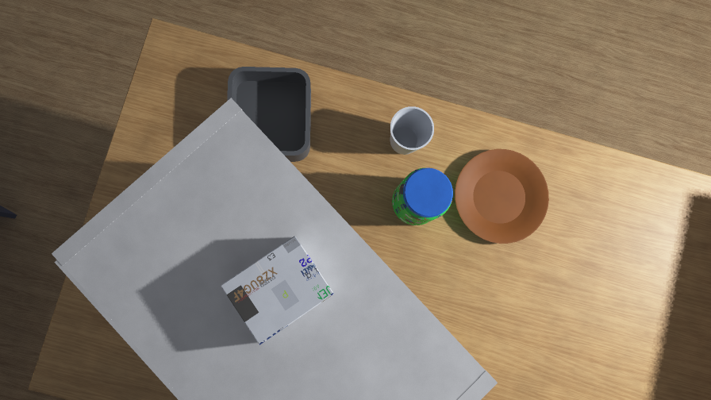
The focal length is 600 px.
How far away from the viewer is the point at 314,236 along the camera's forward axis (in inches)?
24.70

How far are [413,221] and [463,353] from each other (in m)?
0.438

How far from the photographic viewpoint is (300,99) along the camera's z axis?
111.8cm

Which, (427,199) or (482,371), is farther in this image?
(427,199)

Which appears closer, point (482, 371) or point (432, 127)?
point (482, 371)

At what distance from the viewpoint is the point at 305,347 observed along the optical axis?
0.613 metres

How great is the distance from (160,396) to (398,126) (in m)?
0.634

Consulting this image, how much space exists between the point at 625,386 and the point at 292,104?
0.796m

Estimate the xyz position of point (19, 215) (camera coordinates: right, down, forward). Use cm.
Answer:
(-109.4, 5.0, 196.5)

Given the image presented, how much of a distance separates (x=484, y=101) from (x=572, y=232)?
1065 millimetres

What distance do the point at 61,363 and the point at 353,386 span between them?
66.9 centimetres

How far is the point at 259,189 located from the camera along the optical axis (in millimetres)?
630

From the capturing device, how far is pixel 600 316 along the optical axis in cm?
110.5

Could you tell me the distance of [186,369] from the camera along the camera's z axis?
0.604 m

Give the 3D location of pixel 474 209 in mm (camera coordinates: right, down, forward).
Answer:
(220, 18, 1110)

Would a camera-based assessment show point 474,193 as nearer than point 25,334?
Yes

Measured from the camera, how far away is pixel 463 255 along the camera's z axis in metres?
1.104

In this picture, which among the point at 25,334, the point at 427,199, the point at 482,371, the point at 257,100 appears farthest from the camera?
the point at 25,334

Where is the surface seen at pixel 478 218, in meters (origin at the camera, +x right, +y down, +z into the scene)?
(0.226, 0.034, 1.106)

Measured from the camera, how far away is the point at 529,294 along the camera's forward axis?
1.103 m

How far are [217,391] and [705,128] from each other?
6.932 feet

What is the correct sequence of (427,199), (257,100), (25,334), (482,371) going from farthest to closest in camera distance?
1. (25,334)
2. (257,100)
3. (427,199)
4. (482,371)

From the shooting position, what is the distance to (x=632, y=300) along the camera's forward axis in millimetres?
1113
